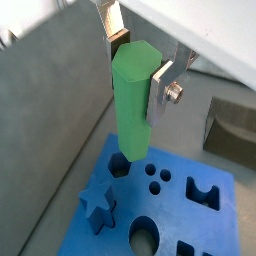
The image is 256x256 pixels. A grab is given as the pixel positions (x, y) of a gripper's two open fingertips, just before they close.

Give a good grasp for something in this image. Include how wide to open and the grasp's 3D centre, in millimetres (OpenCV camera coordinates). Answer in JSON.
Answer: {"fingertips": [[78, 221], [120, 192]], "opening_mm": 64, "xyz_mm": [-35, 82, 223]}

